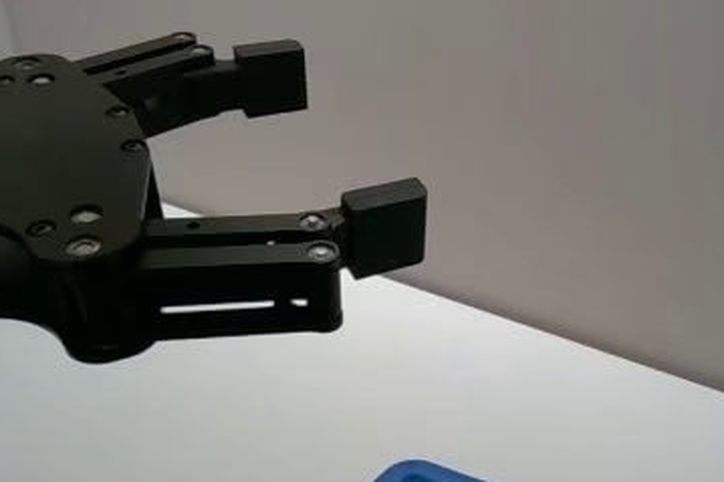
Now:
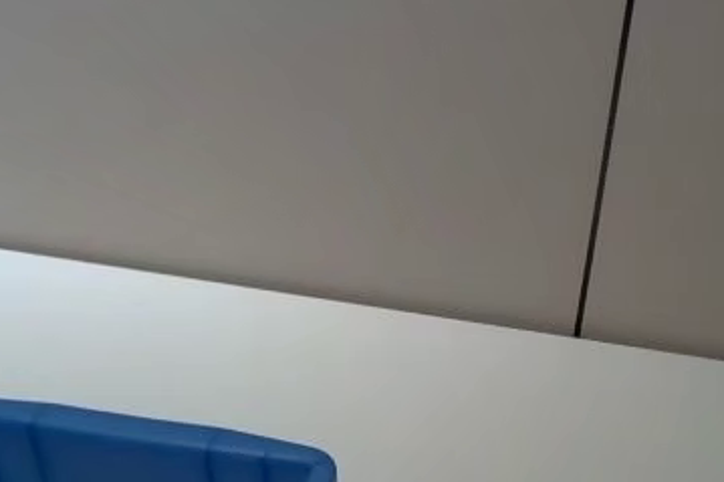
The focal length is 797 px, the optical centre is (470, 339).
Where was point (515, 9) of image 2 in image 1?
out of view
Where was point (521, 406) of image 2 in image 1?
out of view
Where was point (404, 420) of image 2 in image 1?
out of view
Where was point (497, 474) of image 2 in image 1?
out of view
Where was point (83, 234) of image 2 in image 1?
[504, 292]
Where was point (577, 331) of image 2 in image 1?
out of view
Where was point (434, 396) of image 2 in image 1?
out of view
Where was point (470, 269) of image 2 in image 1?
out of view
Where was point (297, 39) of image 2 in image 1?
out of view
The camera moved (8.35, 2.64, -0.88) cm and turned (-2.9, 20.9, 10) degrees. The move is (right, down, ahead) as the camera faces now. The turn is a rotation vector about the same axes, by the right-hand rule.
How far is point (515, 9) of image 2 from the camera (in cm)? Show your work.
Match in image 1: out of view, so can't triangulate
Depth by eye ≈ 44.6 cm
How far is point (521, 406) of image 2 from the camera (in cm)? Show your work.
Match in image 1: out of view, so can't triangulate
Depth by eye ≈ 46.4 cm
